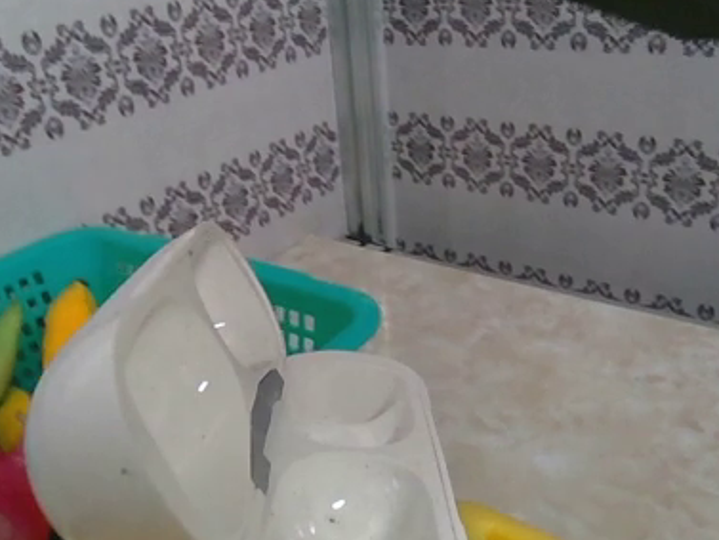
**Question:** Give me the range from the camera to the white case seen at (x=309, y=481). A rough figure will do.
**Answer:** 3 inches

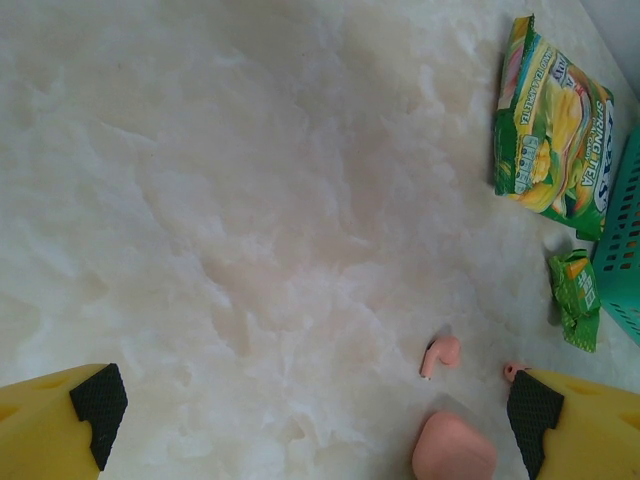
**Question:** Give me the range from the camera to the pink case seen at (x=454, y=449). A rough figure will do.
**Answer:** 9 inches

